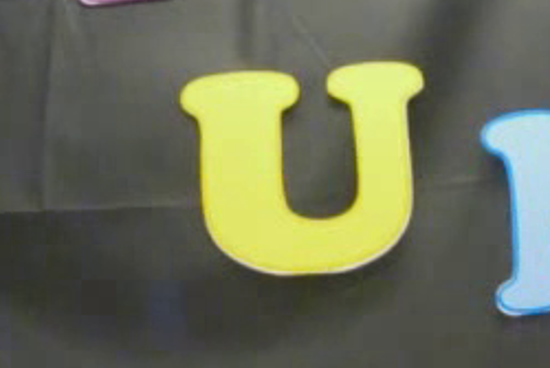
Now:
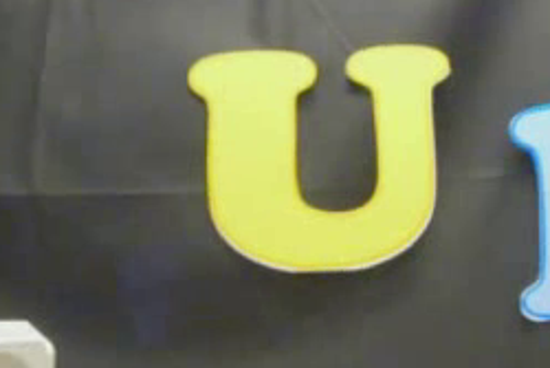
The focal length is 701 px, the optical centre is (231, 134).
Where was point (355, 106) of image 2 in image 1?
[336, 121]
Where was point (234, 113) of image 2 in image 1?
[223, 131]
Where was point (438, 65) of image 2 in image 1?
[412, 79]
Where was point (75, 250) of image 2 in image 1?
[84, 260]
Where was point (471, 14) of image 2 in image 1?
[445, 28]
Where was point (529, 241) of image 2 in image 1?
[503, 241]
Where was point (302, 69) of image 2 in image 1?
[285, 87]
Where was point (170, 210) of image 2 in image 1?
[170, 221]
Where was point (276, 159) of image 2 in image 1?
[263, 173]
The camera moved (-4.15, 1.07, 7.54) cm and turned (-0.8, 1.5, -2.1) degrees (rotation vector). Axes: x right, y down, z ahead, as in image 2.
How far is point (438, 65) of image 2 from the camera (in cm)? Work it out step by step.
Same point in image 1: (412, 79)
Lens distortion: too large to triangulate
Depth by eye ≈ 91.9 cm
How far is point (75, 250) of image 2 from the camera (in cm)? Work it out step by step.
Same point in image 1: (84, 260)
Lens distortion: too large to triangulate
Depth by eye ≈ 94.9 cm
